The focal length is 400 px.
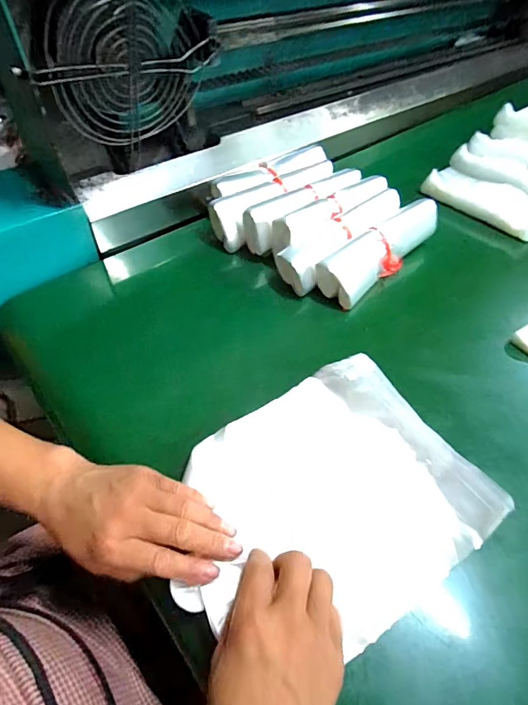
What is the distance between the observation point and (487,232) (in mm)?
611

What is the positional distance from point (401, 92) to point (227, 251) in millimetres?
510

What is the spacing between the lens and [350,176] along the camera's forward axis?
0.572 m

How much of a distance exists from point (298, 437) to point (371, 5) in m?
0.640

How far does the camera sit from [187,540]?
0.956 feet

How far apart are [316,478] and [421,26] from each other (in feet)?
2.530

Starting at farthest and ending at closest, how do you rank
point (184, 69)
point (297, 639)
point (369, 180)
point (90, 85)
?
point (369, 180)
point (184, 69)
point (90, 85)
point (297, 639)

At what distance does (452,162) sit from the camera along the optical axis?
67.7 centimetres

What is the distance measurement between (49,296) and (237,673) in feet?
1.575

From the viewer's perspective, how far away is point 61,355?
54.4 centimetres

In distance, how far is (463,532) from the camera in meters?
0.323

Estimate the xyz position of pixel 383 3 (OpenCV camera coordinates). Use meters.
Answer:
(0.180, -0.527, 0.586)

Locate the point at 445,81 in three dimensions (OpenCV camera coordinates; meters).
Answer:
(0.371, -0.552, 0.792)

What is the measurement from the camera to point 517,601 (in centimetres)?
30.4

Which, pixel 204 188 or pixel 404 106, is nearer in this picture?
pixel 204 188

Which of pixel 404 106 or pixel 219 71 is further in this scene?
pixel 404 106

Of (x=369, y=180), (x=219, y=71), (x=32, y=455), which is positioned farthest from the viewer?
(x=369, y=180)

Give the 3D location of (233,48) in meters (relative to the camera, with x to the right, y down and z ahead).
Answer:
(-0.037, -0.371, 0.478)

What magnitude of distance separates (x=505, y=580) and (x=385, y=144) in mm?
755

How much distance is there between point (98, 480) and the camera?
0.320 m

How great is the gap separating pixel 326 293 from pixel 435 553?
0.305 m

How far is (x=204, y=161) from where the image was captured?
56.6 cm
